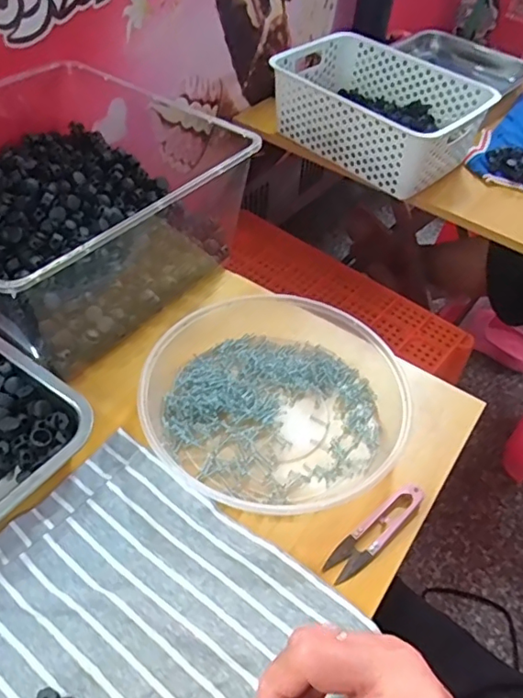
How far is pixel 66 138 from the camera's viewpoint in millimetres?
669

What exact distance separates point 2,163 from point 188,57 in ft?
1.179

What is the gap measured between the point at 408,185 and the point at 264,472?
20.31 inches

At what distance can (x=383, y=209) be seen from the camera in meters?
1.347

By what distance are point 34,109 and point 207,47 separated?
316 mm

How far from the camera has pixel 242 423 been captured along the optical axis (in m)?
0.485

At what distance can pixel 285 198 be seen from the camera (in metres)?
1.474

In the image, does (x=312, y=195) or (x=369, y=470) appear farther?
(x=312, y=195)

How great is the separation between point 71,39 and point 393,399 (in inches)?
21.68

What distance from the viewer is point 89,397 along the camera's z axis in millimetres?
499

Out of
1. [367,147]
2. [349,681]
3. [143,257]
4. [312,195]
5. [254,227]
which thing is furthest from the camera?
[312,195]

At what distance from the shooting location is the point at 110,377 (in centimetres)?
51.9

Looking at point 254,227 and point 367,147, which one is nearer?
point 367,147

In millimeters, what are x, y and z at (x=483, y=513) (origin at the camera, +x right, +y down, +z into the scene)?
(413, 307, 1034)

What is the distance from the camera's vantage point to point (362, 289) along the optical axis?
96.4cm

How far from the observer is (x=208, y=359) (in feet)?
1.744

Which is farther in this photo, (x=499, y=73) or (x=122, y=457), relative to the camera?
(x=499, y=73)

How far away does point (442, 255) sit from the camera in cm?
108.9

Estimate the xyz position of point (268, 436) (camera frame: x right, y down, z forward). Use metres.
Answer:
(0.006, 0.075, 0.478)

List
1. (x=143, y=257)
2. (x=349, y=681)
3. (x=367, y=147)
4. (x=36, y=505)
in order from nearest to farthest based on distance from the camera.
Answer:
(x=349, y=681) < (x=36, y=505) < (x=143, y=257) < (x=367, y=147)

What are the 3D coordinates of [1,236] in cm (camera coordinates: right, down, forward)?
(-25.0, -10.8, 53.3)

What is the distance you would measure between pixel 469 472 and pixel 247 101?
0.805 metres

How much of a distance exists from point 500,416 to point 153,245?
891 mm
